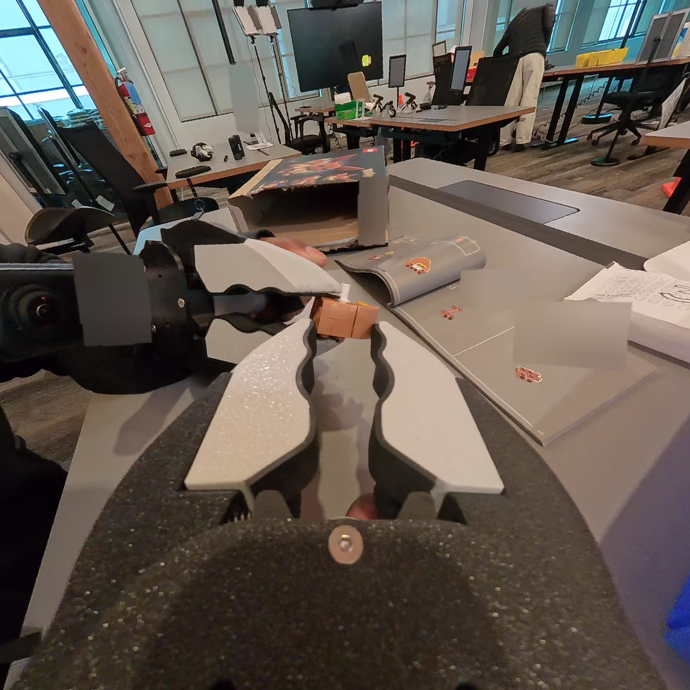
farthest of the grey table seen at <568, 460> and the little white peg seen at <345, 291>: The grey table
more remote of the torn cardboard box seen at <310, 198> and the surface at <611, 65>: The surface at <611, 65>
Euclidean distance the torn cardboard box seen at <310, 198> to the little white peg seen at <345, 291>: 60 centimetres
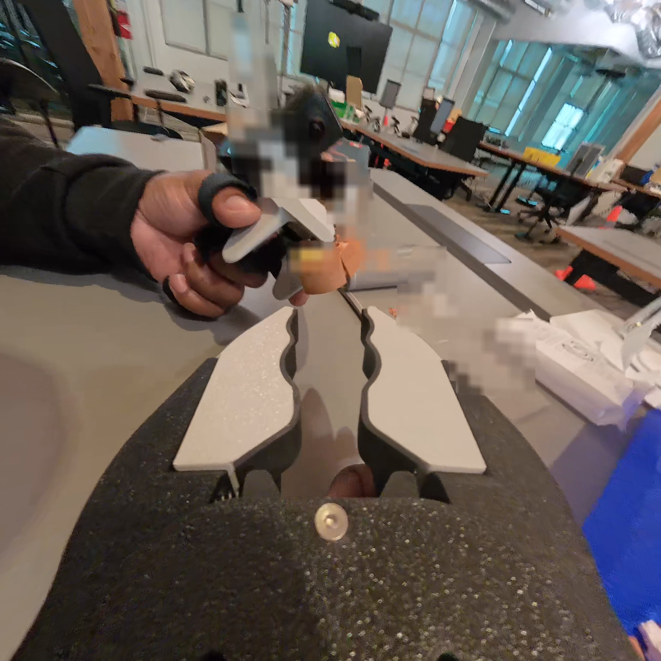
farthest of the surface at <212, 428> and the surface at <147, 74>: The surface at <147, 74>
more remote of the surface at <573, 192> and the surface at <632, 130>: The surface at <632, 130>
Euclidean distance the surface at <212, 428> to the surface at <587, 174>: 476 centimetres
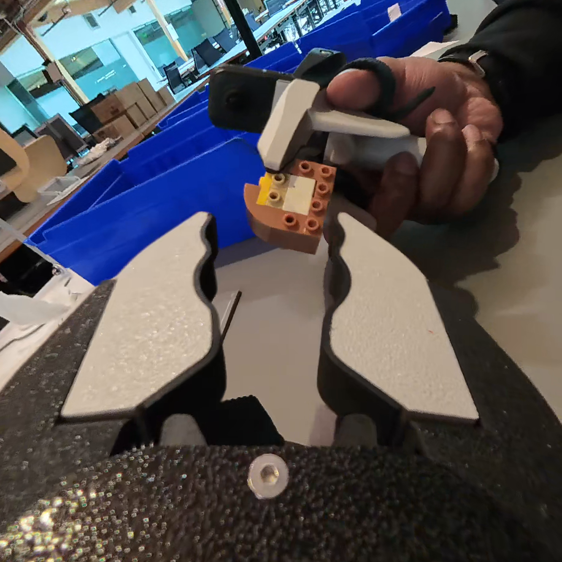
farthest of the white paper seen at <13, 304> and the brown brick assembly seen at <289, 212>: The white paper
more remote of the surface at <374, 42> and the surface at <484, 275>: The surface at <374, 42>
Euclidean distance the surface at <23, 138> to the brown brick assembly seen at <289, 212>: 281 centimetres
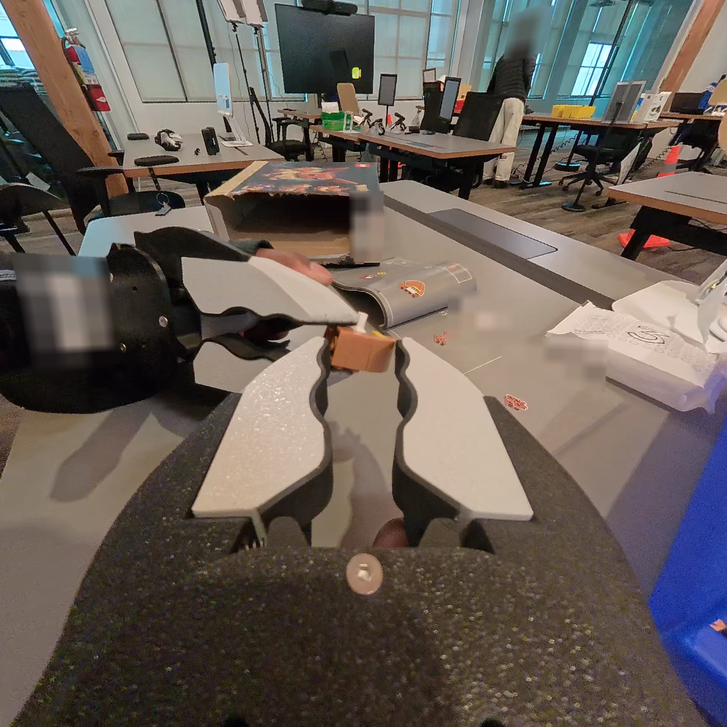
farthest of the grey table seen at <551, 413> and the cardboard box seen at <291, 204>: The cardboard box
more remote of the small brown brick assembly seen at <362, 352> and the surface at <314, 604>: The small brown brick assembly seen at <362, 352>
Euclidean distance the grey table seen at <551, 413> to the small brown brick assembly seen at <362, 352>: 20 centimetres
